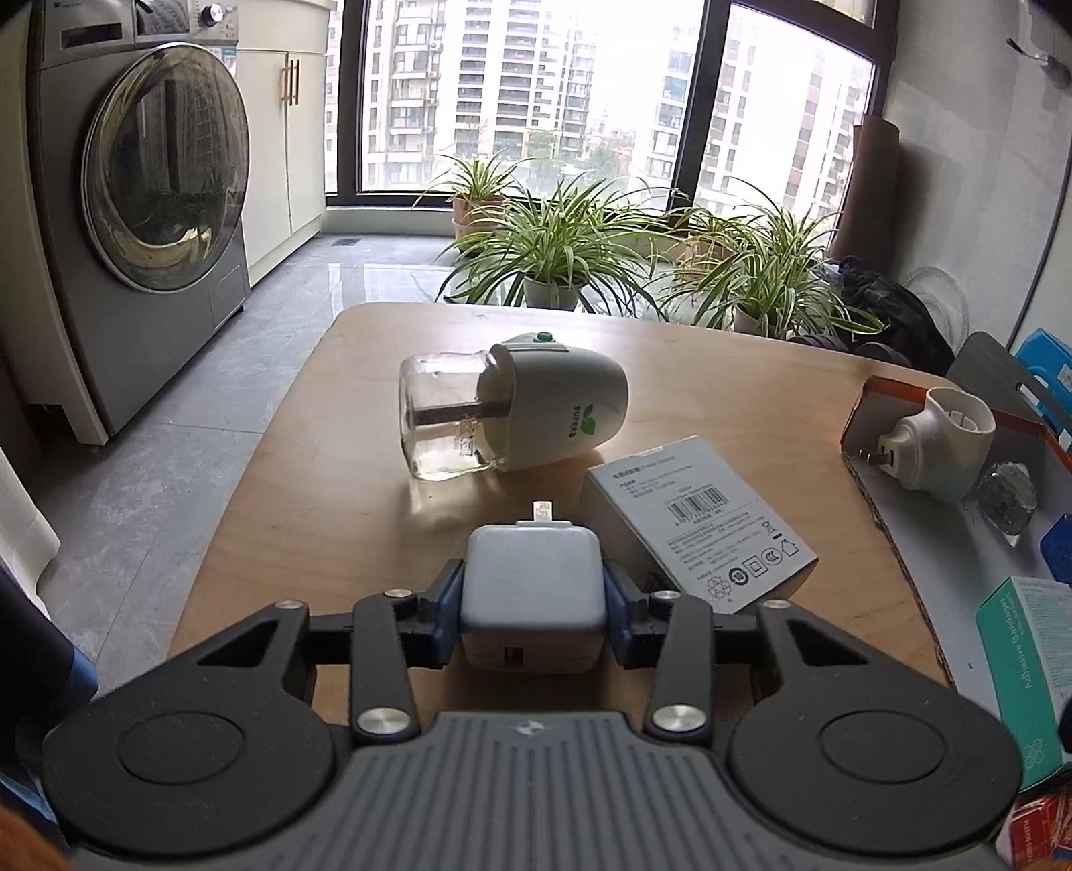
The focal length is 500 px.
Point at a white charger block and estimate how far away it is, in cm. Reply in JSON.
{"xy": [534, 587], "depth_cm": 12.5}
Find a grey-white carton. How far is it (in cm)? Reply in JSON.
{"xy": [697, 523], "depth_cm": 16.5}
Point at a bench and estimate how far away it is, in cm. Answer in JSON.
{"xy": [349, 429], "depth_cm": 22.2}
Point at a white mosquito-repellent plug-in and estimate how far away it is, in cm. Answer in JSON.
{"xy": [560, 409], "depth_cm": 19.0}
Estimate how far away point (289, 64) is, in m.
0.932
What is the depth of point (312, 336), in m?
1.018
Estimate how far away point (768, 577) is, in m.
0.149
